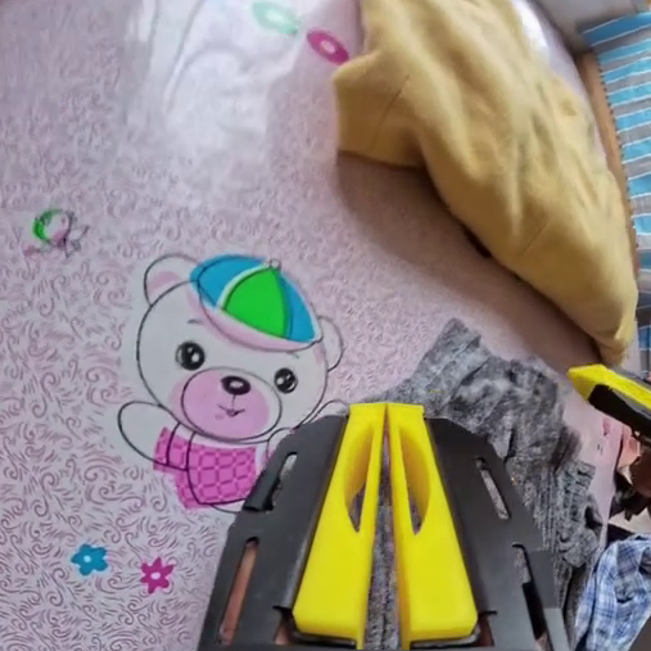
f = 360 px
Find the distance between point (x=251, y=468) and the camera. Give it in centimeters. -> 16.5 centimeters.
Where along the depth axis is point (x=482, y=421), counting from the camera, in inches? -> 9.6 inches.
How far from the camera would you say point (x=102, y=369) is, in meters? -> 0.138 meters.
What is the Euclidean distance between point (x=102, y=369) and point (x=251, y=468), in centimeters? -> 8.3 centimeters.
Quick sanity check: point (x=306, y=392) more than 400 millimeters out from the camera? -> No.
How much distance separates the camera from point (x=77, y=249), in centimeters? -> 14.1 centimeters.
